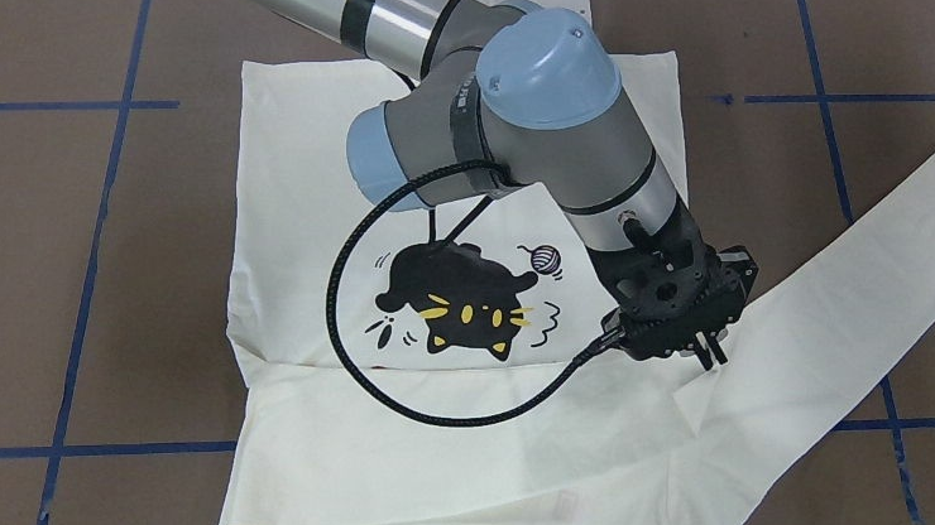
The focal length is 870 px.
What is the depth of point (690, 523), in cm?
80.5
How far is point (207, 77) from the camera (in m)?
0.992
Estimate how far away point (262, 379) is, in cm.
82.9
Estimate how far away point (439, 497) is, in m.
0.805
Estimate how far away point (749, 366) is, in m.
0.872
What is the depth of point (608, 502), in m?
0.811
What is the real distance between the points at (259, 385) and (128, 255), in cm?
21.5
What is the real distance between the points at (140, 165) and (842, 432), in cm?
78.1
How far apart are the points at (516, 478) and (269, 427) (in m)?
0.232
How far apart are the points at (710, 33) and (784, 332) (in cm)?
40.3
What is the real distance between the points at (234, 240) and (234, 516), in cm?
30.3
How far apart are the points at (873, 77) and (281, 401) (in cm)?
77.2
